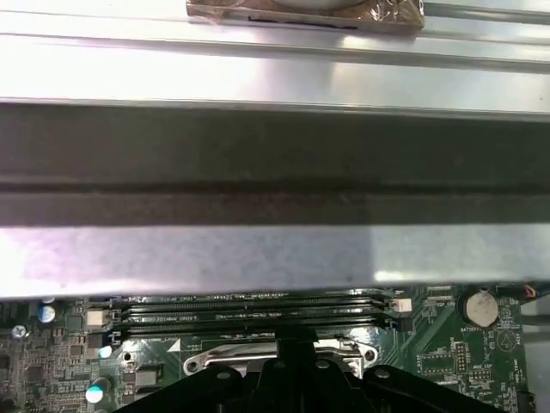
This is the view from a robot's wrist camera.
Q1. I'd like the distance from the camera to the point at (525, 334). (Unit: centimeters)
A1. It's about 21.8 cm away.

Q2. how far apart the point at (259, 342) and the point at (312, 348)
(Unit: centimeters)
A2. Approximately 5.3 cm.

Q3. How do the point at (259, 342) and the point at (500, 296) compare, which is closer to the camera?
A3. That's the point at (259, 342).

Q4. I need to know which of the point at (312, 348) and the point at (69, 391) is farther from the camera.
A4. Farther: the point at (69, 391)

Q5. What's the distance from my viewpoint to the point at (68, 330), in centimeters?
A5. It's 16.9 cm away.

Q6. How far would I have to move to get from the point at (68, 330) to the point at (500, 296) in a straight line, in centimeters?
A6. Roughly 24.0 cm.

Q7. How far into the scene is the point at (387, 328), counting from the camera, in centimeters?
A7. Roughly 17.5 cm.

